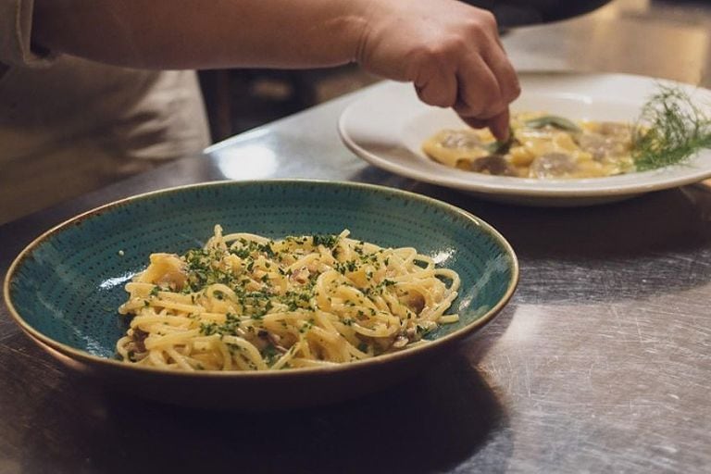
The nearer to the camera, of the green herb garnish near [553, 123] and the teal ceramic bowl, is the teal ceramic bowl.
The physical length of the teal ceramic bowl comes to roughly 257 mm.
